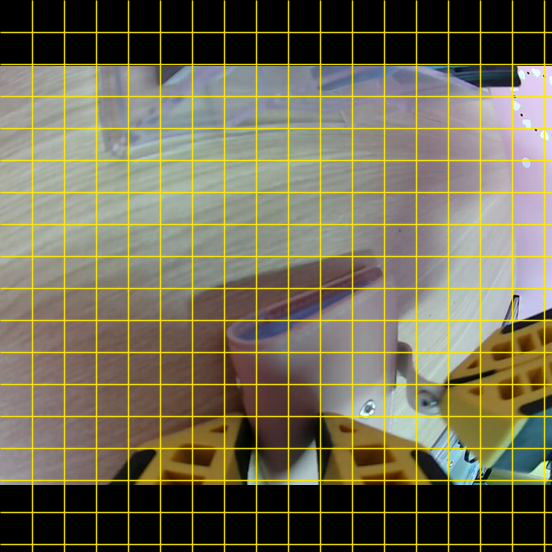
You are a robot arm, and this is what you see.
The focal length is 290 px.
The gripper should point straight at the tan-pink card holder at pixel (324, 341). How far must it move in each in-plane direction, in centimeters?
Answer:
1.2cm to the right; 2.9cm up
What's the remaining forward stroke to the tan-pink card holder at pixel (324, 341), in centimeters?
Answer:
approx. 1.0cm
